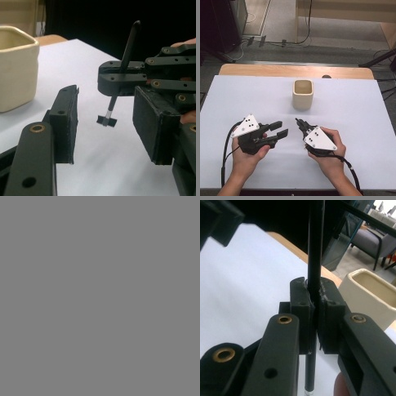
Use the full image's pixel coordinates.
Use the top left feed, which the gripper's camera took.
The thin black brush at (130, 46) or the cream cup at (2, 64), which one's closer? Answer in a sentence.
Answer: When the cream cup at (2, 64) and the thin black brush at (130, 46) are compared by distance to the camera, the closer is the thin black brush.
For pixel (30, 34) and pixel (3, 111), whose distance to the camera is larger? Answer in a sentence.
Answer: Depth comparison of pixel (30, 34) and pixel (3, 111): the farther is pixel (30, 34).
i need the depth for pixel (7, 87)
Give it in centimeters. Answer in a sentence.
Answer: The depth of pixel (7, 87) is 24.3 cm.
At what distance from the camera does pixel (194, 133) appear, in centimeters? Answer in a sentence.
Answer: Pixel (194, 133) has a depth from the camera of 6.8 cm.
